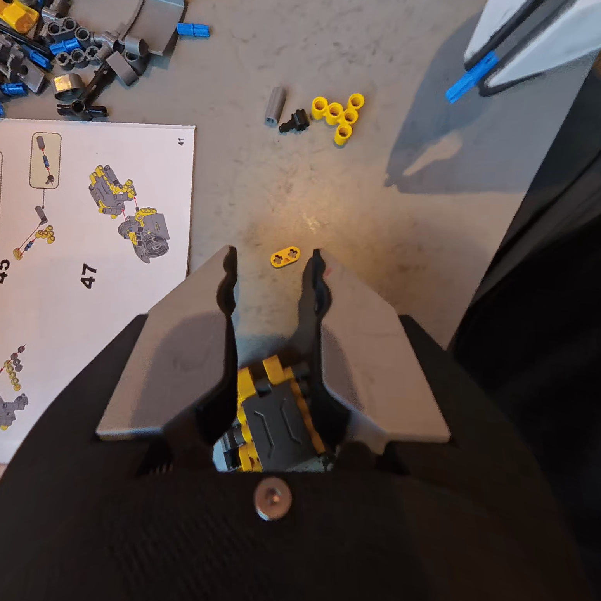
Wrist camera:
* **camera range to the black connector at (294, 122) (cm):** 15.1
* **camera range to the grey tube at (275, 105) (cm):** 15.0
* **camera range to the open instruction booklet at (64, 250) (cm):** 15.1
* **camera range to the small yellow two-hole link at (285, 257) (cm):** 15.7
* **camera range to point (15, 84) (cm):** 14.2
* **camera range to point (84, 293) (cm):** 15.1
